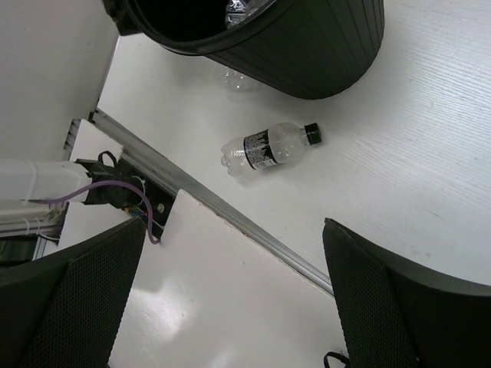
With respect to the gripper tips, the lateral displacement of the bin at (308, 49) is 6.5 cm to the right.
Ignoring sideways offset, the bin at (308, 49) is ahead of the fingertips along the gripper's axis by 20.4 cm.
